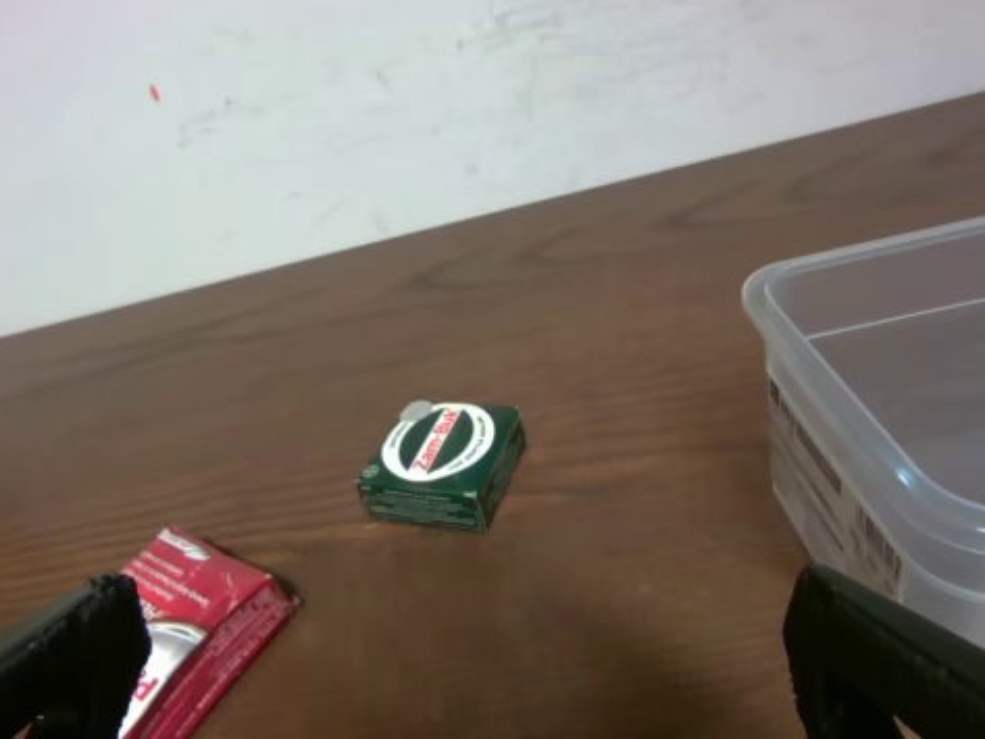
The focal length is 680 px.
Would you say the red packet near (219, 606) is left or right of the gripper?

left

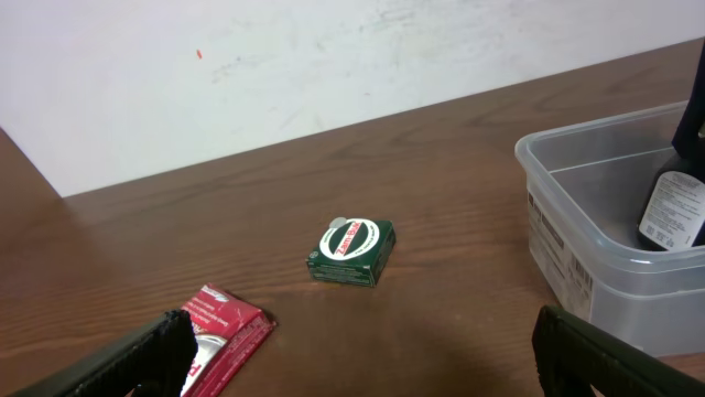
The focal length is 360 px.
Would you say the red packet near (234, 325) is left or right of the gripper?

left

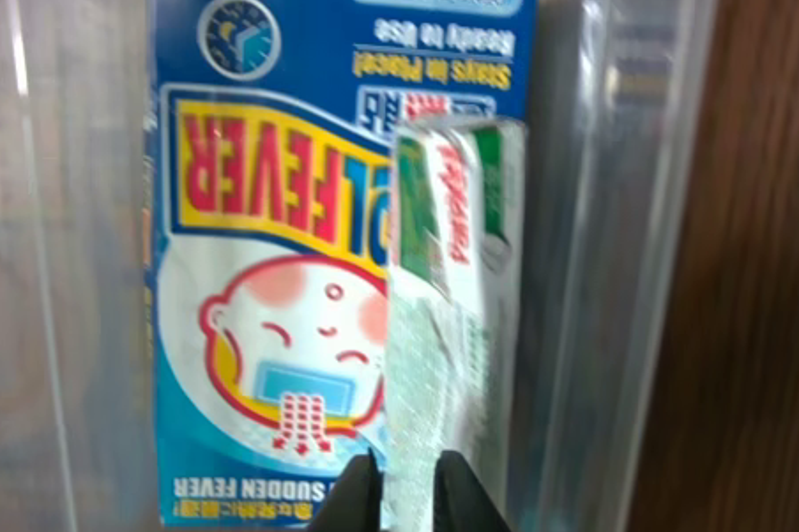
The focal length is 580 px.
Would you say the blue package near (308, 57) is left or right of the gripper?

left

